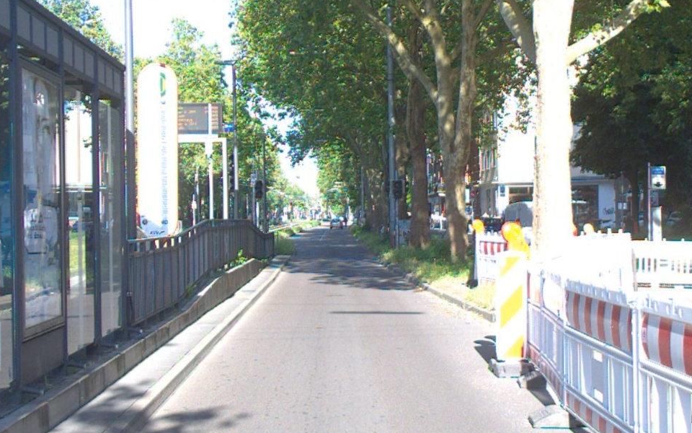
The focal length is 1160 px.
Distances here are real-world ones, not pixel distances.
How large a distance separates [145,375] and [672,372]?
575 centimetres

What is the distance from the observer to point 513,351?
476 inches

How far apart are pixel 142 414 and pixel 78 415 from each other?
1.53ft

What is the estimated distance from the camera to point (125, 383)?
33.6 ft

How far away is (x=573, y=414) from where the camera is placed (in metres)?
8.78

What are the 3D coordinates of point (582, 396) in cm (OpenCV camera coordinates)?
(174, 126, 854)

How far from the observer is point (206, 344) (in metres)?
13.4

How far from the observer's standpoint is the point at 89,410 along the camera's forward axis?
8797mm

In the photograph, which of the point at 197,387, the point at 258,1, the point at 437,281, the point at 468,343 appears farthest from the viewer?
the point at 258,1

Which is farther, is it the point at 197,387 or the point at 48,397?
the point at 197,387

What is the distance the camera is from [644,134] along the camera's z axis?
5958 cm

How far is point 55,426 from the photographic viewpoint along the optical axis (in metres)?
7.96

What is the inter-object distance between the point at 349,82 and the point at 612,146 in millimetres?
17033

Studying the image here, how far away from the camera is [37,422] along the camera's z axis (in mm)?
7461

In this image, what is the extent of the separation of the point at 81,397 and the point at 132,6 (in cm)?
584

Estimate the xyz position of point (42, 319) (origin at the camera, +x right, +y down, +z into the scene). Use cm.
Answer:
(-218, 70, 837)

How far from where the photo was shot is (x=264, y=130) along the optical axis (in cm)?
5348

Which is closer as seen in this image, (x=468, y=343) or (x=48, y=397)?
(x=48, y=397)

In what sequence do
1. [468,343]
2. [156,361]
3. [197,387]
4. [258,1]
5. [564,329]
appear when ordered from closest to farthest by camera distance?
[564,329], [197,387], [156,361], [468,343], [258,1]

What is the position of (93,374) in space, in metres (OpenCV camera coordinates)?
(-2.00, 1.19, 9.22)

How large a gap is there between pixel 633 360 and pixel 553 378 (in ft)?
11.0

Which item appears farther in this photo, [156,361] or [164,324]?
[164,324]

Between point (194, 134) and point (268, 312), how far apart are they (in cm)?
747
